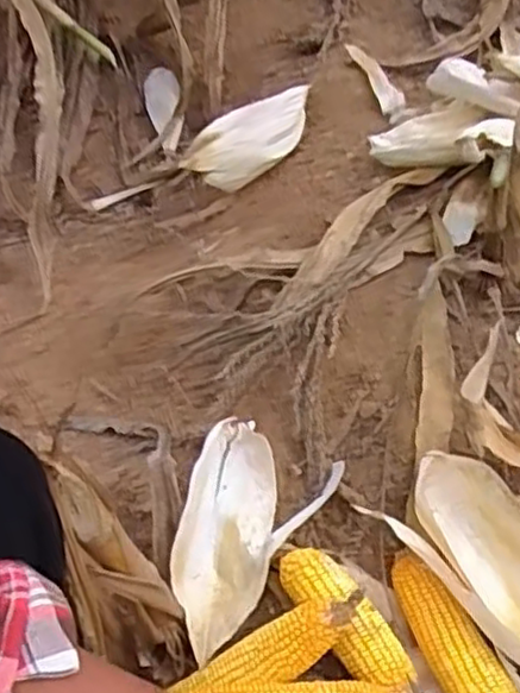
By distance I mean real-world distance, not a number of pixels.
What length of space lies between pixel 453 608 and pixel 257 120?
2.185 feet

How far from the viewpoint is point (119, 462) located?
77.6 centimetres

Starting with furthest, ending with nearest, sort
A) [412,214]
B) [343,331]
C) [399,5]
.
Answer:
[399,5] → [412,214] → [343,331]

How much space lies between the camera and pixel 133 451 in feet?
2.561

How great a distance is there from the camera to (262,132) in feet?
3.441

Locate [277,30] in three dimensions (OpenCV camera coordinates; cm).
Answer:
(3.4, -46.2, 123.8)

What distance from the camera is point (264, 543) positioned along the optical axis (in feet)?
2.358

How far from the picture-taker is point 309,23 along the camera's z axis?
121.0cm

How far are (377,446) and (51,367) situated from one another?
36.1cm

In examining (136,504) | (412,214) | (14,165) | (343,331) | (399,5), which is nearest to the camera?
(136,504)

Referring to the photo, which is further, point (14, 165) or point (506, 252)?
point (14, 165)

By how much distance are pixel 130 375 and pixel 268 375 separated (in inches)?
6.00

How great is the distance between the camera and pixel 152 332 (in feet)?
2.830

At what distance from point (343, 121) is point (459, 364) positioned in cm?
44.6

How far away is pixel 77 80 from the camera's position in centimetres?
119.9

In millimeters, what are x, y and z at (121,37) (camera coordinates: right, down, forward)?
(-199, -458, 1288)

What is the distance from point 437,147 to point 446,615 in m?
0.566

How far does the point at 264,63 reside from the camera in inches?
47.86

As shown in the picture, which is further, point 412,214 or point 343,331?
point 412,214

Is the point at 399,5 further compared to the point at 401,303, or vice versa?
the point at 399,5

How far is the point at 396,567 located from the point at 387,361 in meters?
0.215

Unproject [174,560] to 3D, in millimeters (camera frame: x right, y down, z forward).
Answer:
(-74, 191, 698)

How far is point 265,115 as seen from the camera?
1.061 meters
